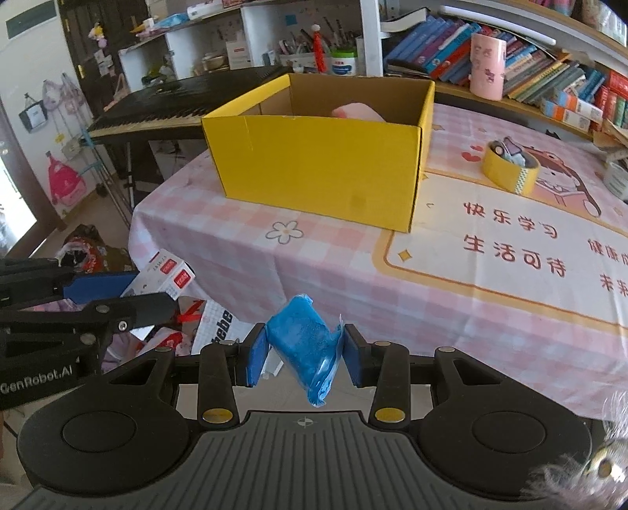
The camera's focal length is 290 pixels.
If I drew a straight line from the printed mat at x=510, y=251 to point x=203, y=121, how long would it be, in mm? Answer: It comes to 366 mm.
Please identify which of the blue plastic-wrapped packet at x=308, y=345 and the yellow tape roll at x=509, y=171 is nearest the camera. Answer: It looks like the blue plastic-wrapped packet is nearer.
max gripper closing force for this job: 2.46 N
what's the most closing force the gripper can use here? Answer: the gripper can close with at most 2.46 N.
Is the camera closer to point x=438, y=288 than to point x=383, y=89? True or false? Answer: True
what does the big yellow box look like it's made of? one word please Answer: cardboard
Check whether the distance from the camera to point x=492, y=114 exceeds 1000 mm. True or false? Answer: False
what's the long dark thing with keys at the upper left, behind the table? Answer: it's an electronic keyboard.
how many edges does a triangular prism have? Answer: a triangular prism has nine edges.
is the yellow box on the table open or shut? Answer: open at the top
